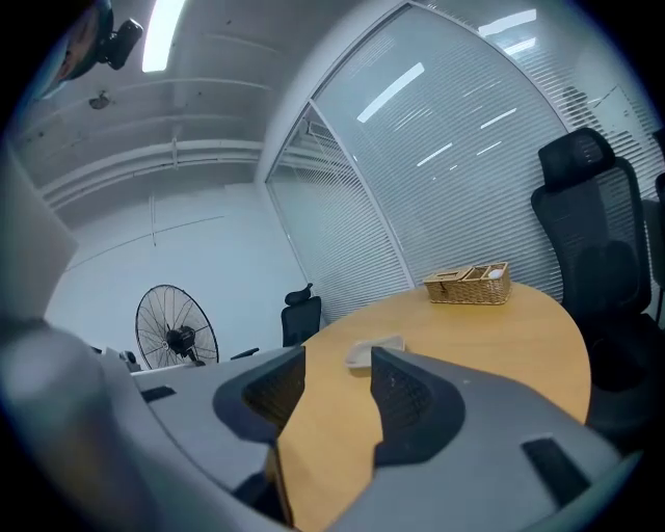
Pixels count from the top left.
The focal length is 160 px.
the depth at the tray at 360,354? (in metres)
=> Approximately 0.457 m
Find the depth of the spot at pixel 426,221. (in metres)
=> Approximately 0.783 m
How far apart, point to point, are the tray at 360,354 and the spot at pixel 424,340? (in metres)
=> Approximately 0.206 m
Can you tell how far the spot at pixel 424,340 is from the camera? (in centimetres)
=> Approximately 42.1 cm
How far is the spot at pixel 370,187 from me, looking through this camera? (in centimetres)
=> Approximately 94.0 cm
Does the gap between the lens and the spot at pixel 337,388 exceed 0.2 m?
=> Yep
